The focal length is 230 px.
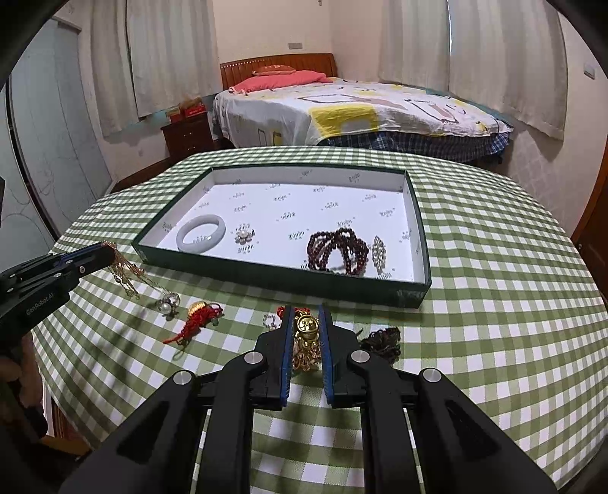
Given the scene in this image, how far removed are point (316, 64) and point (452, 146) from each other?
2.296 m

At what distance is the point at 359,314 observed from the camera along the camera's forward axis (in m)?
0.191

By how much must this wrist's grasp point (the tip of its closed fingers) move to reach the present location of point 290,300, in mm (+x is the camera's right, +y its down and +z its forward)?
(-17, 5, 79)

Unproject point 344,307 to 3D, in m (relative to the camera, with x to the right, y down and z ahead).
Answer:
(0.032, 0.046, 0.198)

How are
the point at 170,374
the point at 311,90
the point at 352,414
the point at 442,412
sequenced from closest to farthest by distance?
the point at 442,412, the point at 352,414, the point at 170,374, the point at 311,90

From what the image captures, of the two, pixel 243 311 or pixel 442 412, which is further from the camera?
pixel 243 311

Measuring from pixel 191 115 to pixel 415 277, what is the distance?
2337mm

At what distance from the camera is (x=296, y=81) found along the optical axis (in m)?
1.722

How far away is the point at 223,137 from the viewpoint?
2117 mm

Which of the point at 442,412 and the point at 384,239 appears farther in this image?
the point at 384,239

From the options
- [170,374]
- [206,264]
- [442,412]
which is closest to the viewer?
[442,412]

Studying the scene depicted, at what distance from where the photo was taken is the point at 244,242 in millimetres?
269

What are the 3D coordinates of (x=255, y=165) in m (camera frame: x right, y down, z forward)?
(-0.085, -0.147, 0.361)

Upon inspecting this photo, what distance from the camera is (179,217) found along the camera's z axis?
0.321 m

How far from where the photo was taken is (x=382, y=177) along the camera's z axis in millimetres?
320

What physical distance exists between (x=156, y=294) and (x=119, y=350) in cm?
8.0

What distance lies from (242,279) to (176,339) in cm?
8.6

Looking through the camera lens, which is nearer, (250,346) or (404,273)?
(250,346)

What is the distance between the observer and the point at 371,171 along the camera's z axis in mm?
321

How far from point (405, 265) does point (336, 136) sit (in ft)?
1.615

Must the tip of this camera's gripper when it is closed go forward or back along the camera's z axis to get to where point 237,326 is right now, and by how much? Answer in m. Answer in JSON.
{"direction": "forward", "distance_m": 0.061}

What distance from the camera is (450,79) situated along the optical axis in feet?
3.696

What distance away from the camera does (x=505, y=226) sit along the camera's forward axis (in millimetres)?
258

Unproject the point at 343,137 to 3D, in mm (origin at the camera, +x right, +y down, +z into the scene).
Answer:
(101, -330, 594)

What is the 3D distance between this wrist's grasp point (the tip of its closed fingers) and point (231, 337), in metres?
0.091

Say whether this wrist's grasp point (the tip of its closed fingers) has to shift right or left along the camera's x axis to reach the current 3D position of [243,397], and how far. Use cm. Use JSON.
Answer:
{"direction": "left", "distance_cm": 1.9}

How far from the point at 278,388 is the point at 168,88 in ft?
8.651
